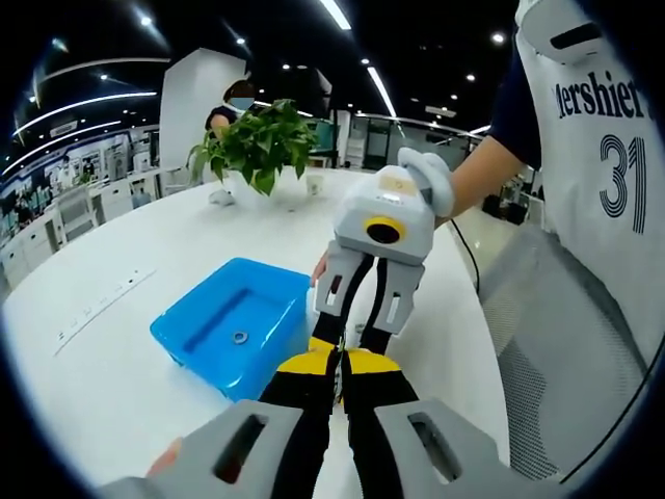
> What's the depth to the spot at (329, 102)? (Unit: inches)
Approx. 67.6 in.
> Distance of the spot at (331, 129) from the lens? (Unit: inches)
Approx. 65.6 in.
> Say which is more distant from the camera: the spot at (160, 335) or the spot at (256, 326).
The spot at (256, 326).
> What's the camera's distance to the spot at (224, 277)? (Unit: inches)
Approx. 10.6 in.
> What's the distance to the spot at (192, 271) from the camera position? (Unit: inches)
Approx. 13.1 in.
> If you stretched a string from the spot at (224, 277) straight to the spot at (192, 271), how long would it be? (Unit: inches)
Approx. 4.9 in.
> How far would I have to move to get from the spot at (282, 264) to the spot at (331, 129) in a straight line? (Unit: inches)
Approx. 65.4 in.
